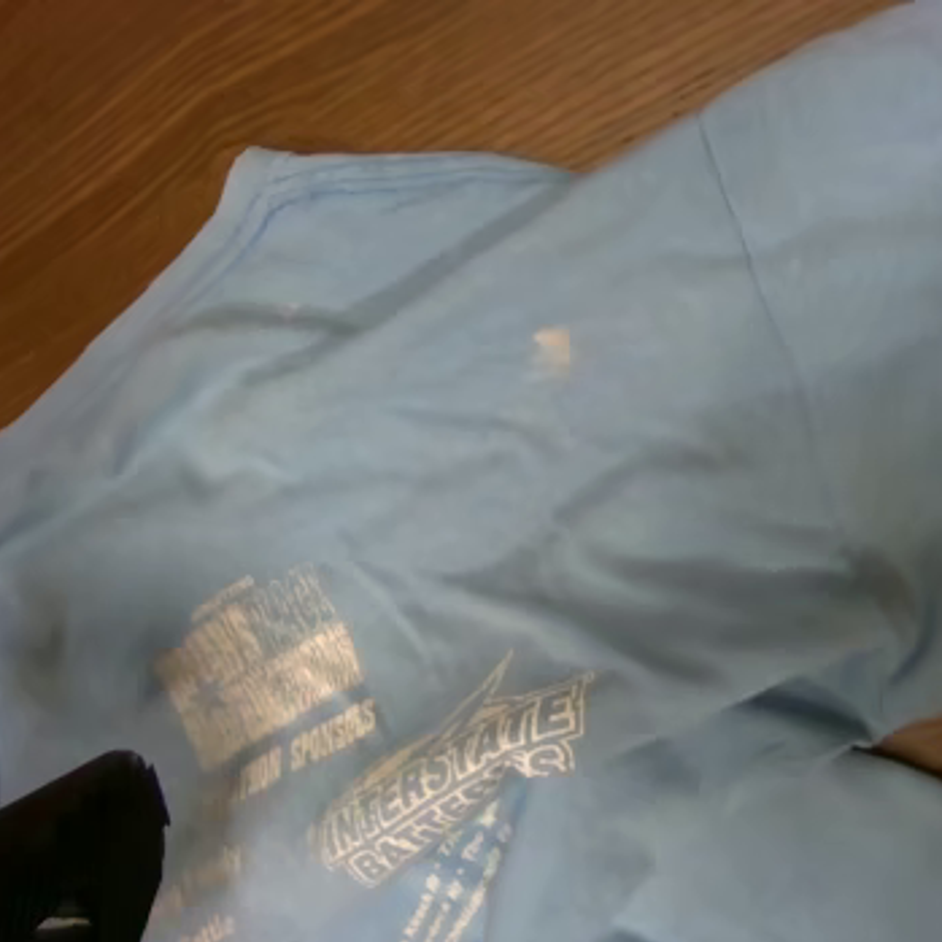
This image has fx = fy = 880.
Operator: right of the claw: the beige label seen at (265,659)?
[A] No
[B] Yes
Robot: A
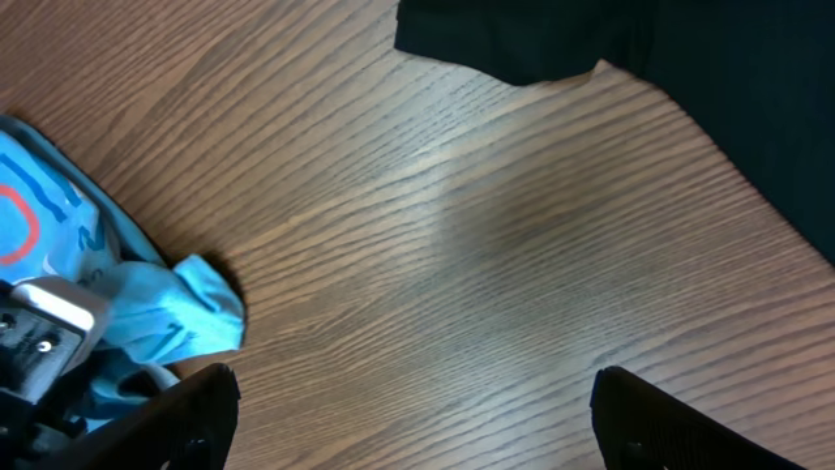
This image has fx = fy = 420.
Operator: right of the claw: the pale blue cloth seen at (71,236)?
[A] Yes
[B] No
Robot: B
